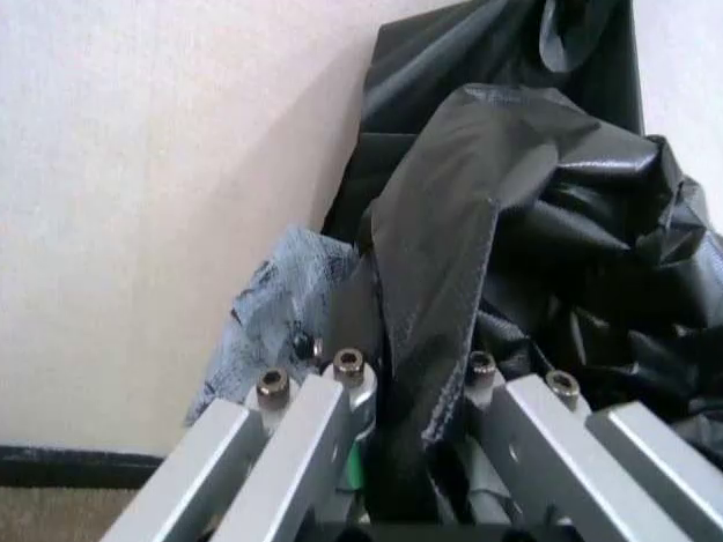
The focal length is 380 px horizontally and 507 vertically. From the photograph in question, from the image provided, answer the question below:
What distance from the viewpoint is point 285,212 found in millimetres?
312

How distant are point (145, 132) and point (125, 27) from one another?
0.051 metres

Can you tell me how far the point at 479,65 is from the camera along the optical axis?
0.244 m

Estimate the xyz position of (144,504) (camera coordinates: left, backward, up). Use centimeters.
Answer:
(3.7, -6.3, -3.0)

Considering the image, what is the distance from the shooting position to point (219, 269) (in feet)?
1.076

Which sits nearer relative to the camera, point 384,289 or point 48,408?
point 384,289

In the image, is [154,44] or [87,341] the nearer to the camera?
[154,44]

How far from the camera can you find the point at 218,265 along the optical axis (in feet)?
1.066

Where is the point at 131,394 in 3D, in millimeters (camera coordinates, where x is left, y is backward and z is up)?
(241, -386, -97)

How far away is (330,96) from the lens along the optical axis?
275mm

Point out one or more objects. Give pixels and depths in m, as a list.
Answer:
- garbage bag (425, 329): 0.096 m

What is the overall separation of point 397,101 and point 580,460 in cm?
19.4

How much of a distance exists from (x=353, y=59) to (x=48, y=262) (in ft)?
0.888

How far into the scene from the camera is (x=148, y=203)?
286 mm

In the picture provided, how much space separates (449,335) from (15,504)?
0.550m

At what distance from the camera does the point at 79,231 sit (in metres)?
0.287

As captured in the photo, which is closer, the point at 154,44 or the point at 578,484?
the point at 578,484

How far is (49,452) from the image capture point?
0.408 metres
